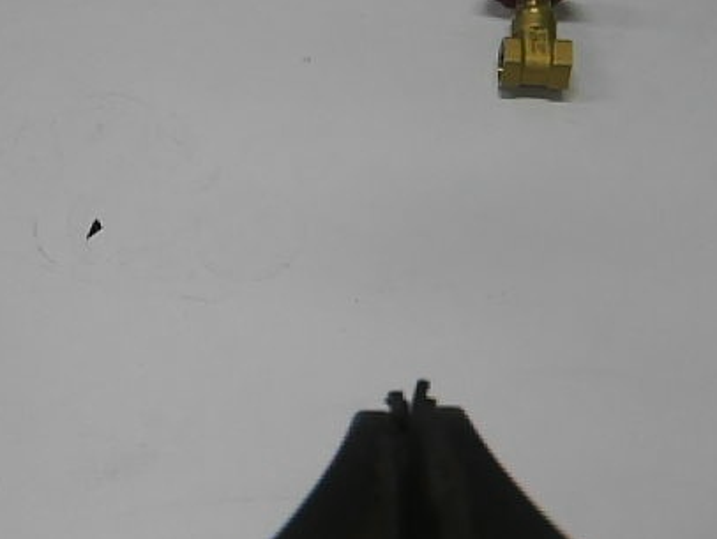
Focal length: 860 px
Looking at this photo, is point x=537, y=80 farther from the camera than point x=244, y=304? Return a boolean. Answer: True
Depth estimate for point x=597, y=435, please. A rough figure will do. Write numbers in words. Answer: Thirty-four centimetres
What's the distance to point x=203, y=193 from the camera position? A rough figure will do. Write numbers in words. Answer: Forty centimetres
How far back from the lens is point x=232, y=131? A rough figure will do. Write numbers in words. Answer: Forty-two centimetres
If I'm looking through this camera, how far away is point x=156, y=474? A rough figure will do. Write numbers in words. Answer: Thirty-three centimetres
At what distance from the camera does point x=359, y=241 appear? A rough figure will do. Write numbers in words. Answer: Thirty-nine centimetres
